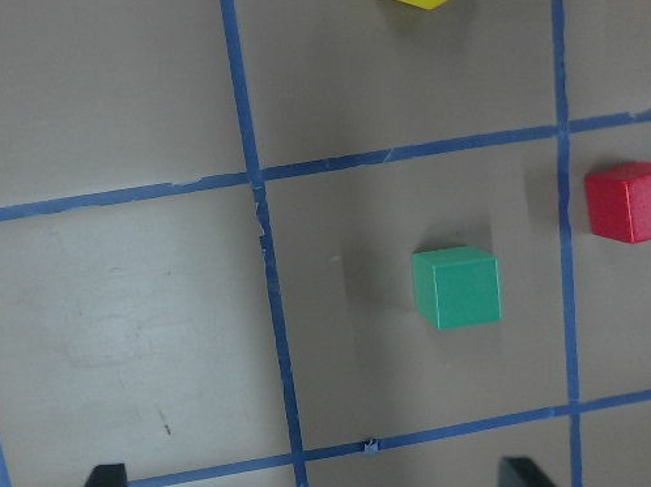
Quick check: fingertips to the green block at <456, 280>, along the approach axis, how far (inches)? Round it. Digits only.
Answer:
11
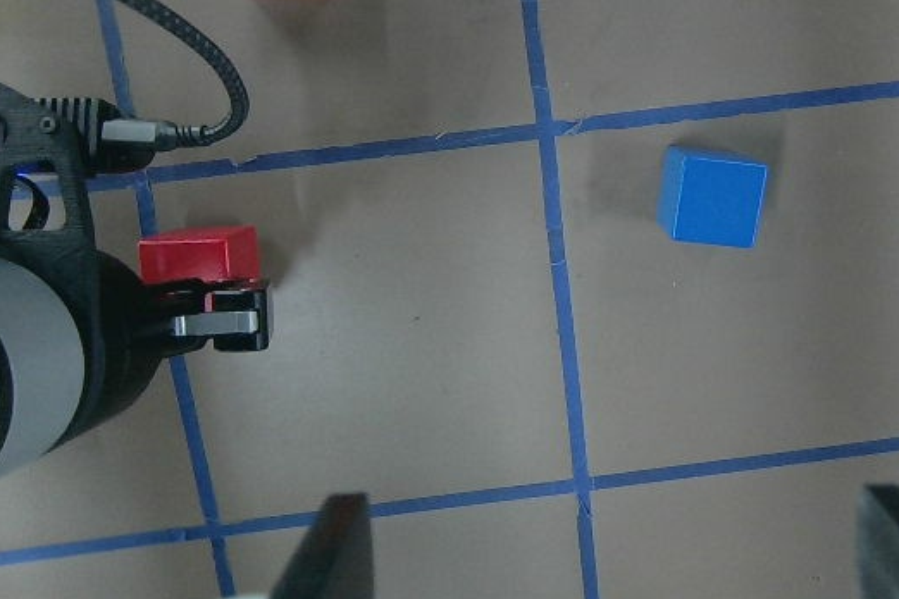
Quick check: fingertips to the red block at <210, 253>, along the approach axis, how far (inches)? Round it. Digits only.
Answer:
11
